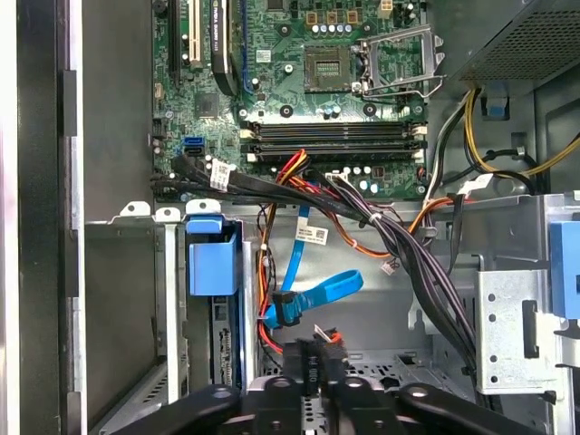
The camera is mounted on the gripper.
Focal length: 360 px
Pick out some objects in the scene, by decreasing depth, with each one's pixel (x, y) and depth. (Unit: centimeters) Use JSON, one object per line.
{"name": "green motherboard", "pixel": [296, 66], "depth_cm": 32.7}
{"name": "silver metal bracket", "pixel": [372, 85], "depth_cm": 32.1}
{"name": "black RAM slot", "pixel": [175, 43], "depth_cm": 31.8}
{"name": "black RAM slot", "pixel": [367, 131], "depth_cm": 31.6}
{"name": "black RAM slot", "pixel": [264, 153], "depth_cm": 31.4}
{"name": "yellow cable", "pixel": [573, 146], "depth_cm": 27.5}
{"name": "black cable bundle", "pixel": [242, 188], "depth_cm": 25.4}
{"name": "blue plastic drive latch", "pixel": [286, 309], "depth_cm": 23.2}
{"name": "black cable bundle", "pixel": [433, 288], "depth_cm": 21.9}
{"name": "silver metal bracket", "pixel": [133, 208], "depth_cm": 18.4}
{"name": "silver metal bracket", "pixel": [203, 206], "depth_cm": 18.2}
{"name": "blue plastic drive latch", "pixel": [214, 256], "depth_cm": 18.2}
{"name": "silver metal bracket", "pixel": [163, 215], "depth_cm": 18.1}
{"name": "silver metal bracket", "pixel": [503, 365], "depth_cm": 17.6}
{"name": "silver metal bracket", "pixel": [569, 339], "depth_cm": 17.3}
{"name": "blue plastic drive latch", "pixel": [564, 236], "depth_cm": 16.8}

